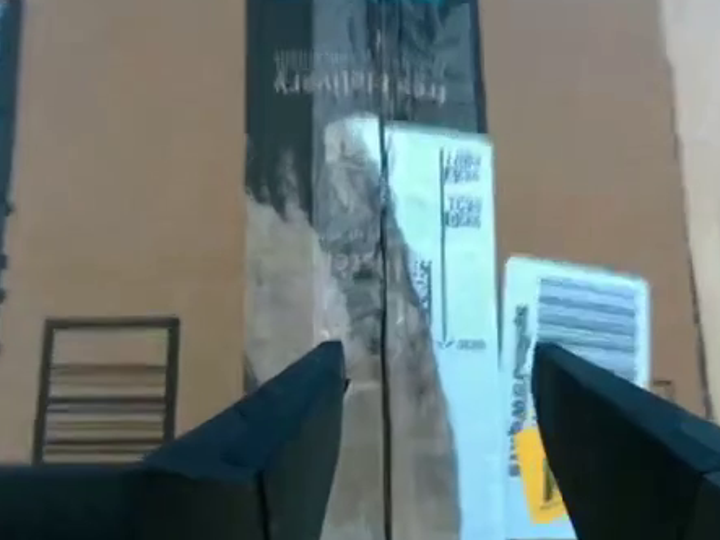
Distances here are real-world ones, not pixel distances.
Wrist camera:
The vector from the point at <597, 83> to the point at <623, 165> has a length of 0.06 m.
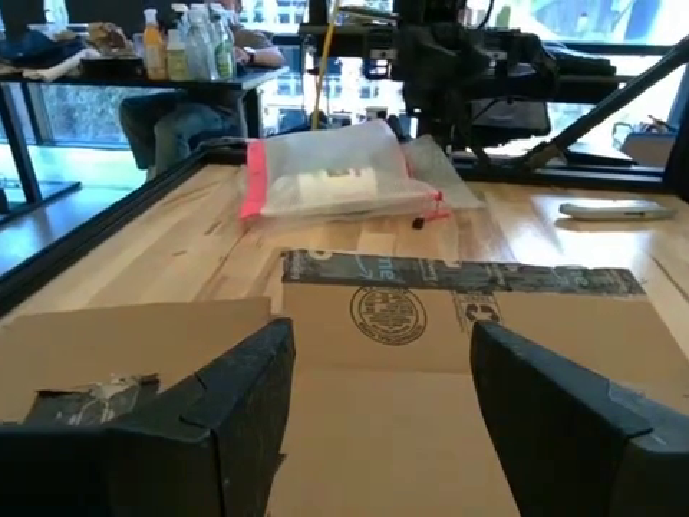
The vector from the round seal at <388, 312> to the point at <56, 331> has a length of 0.24 m.
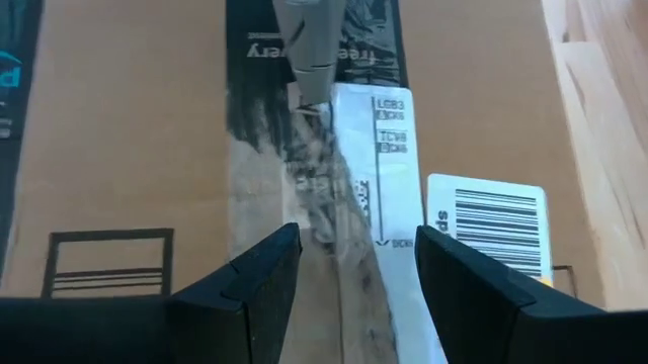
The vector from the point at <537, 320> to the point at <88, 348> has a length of 0.06 m.
